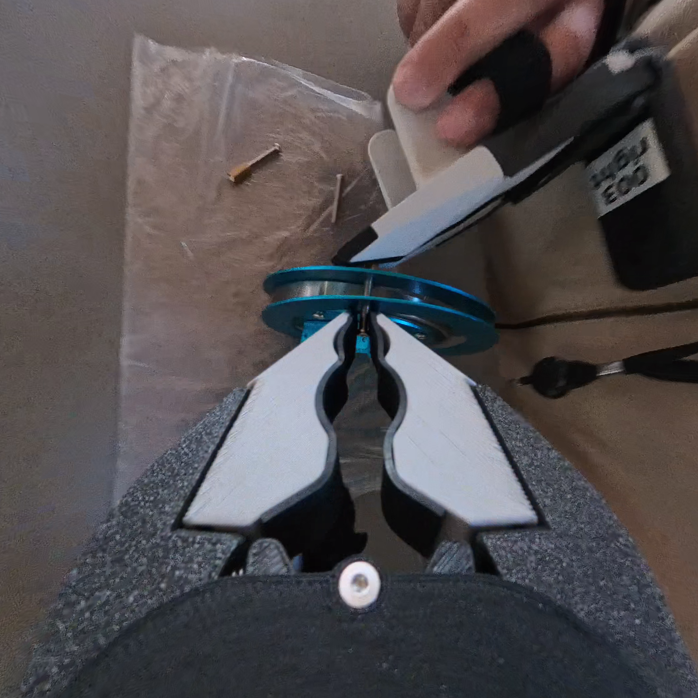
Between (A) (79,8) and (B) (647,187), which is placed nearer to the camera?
(B) (647,187)

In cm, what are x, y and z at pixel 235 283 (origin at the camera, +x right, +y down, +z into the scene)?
(-7.1, -4.2, 23.8)

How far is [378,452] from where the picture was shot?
0.24 m

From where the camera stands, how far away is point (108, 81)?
23.8 centimetres

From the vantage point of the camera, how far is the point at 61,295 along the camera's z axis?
21.2 centimetres

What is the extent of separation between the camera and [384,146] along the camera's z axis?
175 millimetres

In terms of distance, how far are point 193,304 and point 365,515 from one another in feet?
0.56

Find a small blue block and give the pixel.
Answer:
(362, 343)

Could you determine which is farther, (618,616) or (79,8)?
(79,8)

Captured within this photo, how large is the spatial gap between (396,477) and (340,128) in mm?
282

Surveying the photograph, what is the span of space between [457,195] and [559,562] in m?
0.12

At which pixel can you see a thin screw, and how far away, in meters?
[336,198], 0.265 meters

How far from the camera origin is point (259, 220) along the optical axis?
0.25 m

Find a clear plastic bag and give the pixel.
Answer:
(213,219)

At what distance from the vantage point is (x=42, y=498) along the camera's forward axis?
0.638ft

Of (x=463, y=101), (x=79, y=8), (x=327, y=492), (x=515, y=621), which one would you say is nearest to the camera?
(x=515, y=621)

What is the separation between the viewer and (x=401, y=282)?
0.447 feet

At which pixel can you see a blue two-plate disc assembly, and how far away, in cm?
(425, 290), 14.0 cm

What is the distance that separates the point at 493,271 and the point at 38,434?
326 millimetres

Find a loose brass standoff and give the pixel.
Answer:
[253, 163]

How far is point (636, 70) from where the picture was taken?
0.13 metres

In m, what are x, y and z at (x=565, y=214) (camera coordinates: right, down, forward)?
(0.158, -0.098, 0.257)
